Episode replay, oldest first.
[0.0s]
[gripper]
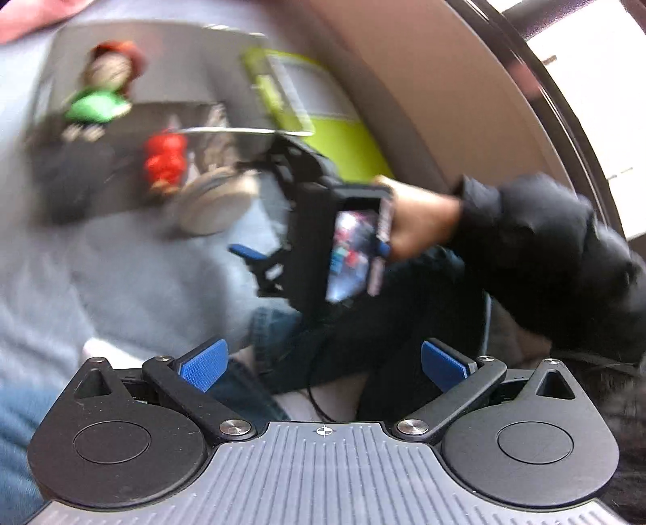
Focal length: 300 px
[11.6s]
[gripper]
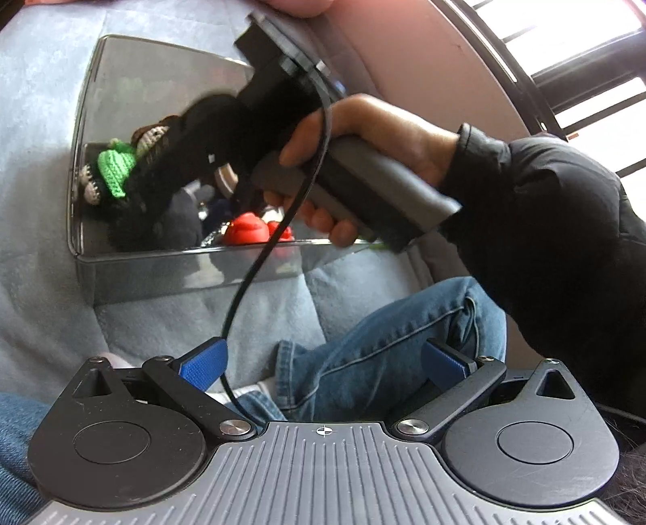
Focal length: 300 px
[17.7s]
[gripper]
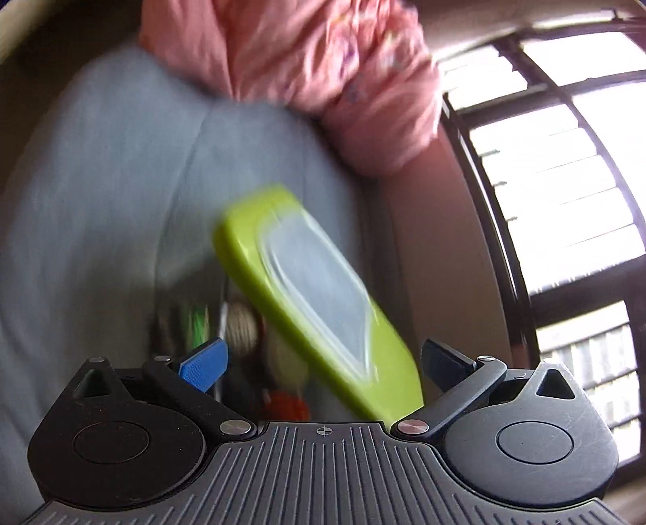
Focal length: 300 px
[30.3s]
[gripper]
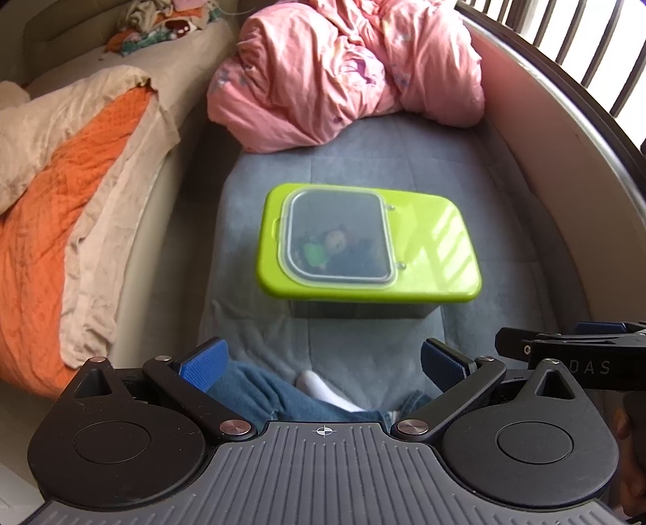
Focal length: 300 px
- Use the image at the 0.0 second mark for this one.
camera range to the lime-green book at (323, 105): 19.8 in
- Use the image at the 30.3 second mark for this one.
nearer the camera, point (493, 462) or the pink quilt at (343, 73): point (493, 462)
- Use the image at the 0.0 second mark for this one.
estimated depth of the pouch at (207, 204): 11.8 in
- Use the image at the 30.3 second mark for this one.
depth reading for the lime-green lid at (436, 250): 18.9 in
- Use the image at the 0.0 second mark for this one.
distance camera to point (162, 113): 13.3 in
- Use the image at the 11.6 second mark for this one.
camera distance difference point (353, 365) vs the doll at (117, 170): 3.0 in
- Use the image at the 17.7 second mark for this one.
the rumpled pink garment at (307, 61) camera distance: 16.5 in
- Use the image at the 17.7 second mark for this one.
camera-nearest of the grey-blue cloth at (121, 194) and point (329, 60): the grey-blue cloth at (121, 194)
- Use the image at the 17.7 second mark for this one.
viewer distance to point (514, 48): 33.1 in
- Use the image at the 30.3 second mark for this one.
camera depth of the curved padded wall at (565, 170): 21.0 in
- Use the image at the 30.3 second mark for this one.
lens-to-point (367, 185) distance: 29.2 in
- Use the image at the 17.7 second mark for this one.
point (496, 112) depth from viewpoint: 33.0 in
